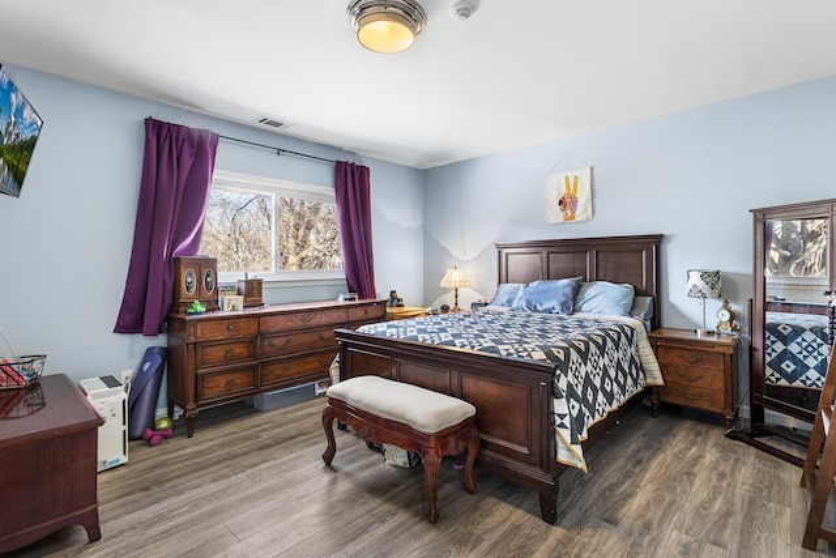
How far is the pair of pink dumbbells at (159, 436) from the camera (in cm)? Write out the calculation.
Opposite edges: (142, 436), (171, 436)
True size ≈ 20.8 cm
Size in pixels = 171 - 142 = 29 px
Focal length ≈ 410 px
Depth = focal length * true size / size in pixels = 410 * 20.8 / 29 = 294.1 cm
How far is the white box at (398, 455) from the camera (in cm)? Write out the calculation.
Opposite edges: (382, 450), (418, 462)
True size ≈ 22.8 cm
Size in pixels = sqrt((418 - 382)^2 + (462 - 450)^2) = 38 px
Depth = focal length * true size / size in pixels = 410 * 22.8 / 38 = 246.0 cm
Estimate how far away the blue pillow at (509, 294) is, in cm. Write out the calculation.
Opposite edges: (489, 305), (525, 284)
True size ≈ 42.2 cm
Size in pixels = sqrt((525 - 489)^2 + (305 - 284)^2) = 42 px
Depth = focal length * true size / size in pixels = 410 * 42.2 / 42 = 412.0 cm
